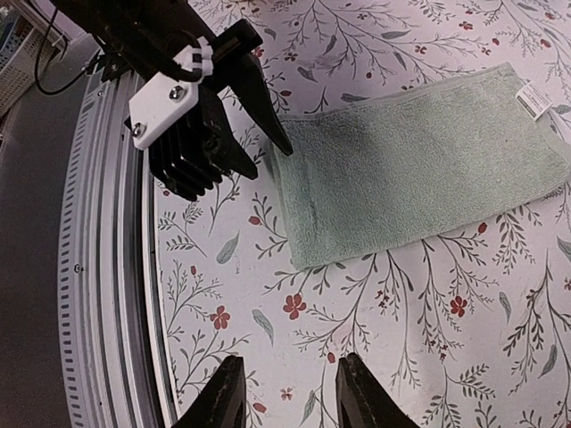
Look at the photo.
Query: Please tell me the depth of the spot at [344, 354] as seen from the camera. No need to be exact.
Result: 20 centimetres.
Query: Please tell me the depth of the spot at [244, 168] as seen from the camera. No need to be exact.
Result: 23 centimetres.
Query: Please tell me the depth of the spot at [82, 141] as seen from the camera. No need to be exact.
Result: 37 centimetres.
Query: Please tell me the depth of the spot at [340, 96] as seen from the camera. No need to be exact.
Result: 27 centimetres.
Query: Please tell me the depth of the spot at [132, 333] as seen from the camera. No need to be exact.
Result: 25 centimetres.
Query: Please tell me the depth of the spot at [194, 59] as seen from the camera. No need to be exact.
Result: 12 centimetres.
